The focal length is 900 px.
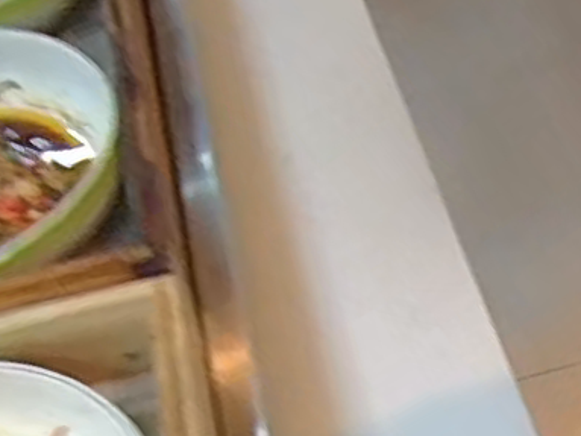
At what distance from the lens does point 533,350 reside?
61.72 inches

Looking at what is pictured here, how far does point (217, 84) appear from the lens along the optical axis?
129.1 cm

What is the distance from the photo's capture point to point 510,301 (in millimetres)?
1617

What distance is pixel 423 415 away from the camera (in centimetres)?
71.1

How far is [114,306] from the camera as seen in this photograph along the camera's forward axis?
1.824ft

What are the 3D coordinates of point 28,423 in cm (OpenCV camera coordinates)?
(-15.3, 12.2, 55.0)

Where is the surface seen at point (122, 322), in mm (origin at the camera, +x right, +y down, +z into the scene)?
(-102, 65, 569)

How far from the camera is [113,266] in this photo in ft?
1.873

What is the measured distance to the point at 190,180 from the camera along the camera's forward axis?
1.316 meters

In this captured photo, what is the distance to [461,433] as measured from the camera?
2.287ft

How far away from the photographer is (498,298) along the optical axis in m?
1.641

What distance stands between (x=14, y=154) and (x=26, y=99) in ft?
0.211

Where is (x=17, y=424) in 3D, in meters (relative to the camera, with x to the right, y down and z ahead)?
(-0.160, 0.123, 0.552)
